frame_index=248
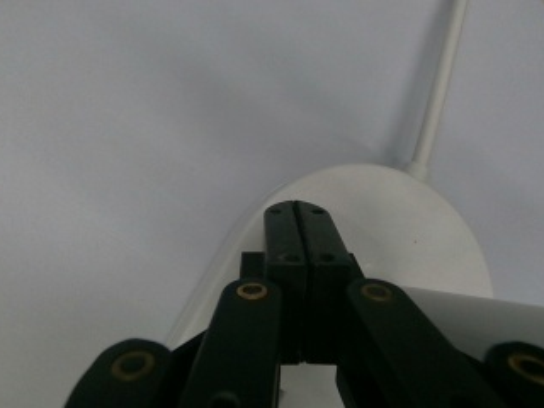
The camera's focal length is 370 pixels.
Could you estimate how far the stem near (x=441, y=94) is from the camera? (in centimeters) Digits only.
16.8
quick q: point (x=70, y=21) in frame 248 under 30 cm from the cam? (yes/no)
yes
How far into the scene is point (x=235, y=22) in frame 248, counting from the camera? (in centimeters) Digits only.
15.2
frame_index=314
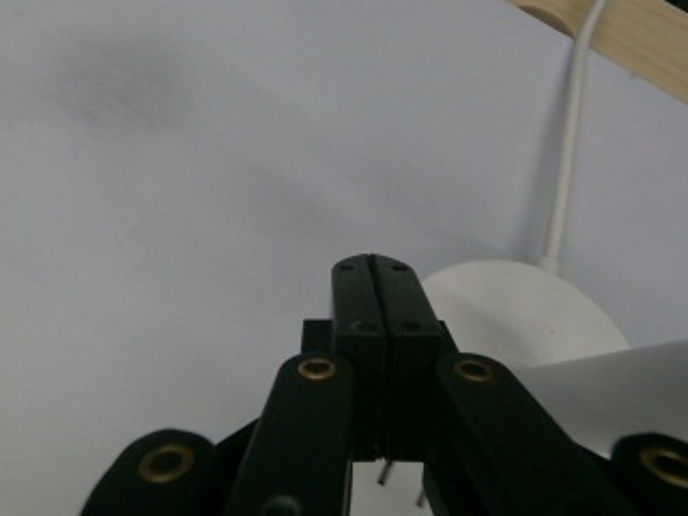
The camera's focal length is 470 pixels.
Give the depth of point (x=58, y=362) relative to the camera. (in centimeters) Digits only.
16.1
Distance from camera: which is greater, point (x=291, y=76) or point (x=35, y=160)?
point (x=291, y=76)
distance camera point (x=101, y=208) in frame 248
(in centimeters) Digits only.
13.0
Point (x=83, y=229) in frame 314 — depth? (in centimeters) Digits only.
17.8
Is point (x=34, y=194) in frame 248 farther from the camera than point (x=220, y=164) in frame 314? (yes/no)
no
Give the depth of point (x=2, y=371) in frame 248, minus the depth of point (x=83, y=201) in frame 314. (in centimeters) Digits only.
-6.6
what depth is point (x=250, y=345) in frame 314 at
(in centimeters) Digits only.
17.3
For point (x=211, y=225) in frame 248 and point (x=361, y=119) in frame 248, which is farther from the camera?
point (x=361, y=119) in frame 248
